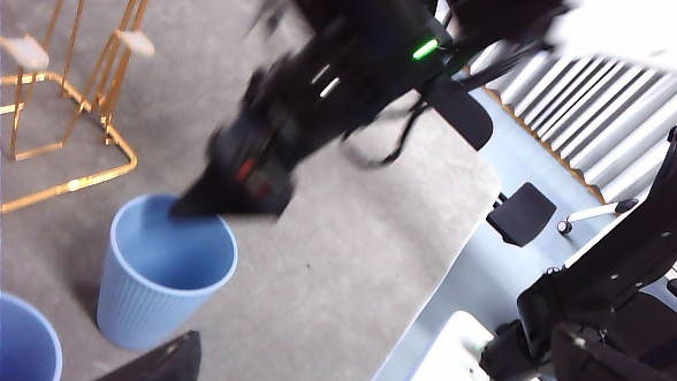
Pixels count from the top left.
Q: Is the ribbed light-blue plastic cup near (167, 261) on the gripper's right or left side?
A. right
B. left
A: B
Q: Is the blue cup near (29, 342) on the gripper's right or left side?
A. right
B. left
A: B
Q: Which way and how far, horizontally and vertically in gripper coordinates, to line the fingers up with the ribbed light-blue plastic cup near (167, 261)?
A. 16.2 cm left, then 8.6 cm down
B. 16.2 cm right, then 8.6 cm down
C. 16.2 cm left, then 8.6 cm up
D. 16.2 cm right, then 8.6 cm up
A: A
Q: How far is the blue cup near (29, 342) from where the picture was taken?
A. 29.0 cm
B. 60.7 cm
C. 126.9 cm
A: A
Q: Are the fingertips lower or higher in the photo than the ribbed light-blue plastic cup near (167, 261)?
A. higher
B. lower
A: B
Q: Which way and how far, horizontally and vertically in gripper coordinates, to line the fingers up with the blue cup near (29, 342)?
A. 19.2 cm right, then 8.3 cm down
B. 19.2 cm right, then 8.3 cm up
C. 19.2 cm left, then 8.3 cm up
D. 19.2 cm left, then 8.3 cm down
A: D
